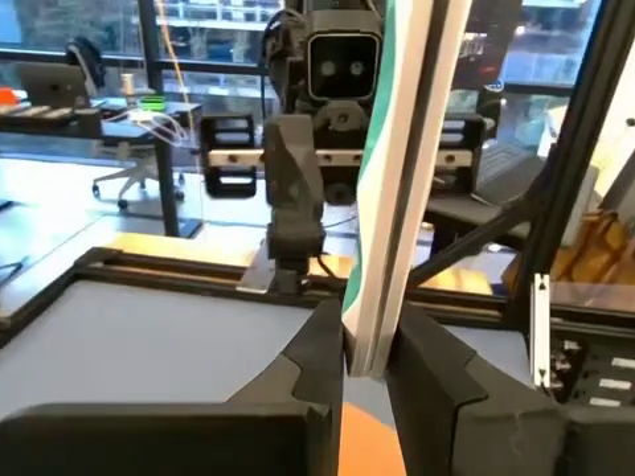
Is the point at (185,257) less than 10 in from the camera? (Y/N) N.
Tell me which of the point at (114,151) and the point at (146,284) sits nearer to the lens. Should be the point at (146,284).
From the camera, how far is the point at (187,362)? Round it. It's roughly 23 in from the lens.
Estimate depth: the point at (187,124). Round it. I'd say 89 in.
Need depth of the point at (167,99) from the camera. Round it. It's 94 in away.
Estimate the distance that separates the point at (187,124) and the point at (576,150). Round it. Just about 81 in.
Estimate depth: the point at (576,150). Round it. It's roughly 21 in from the lens.
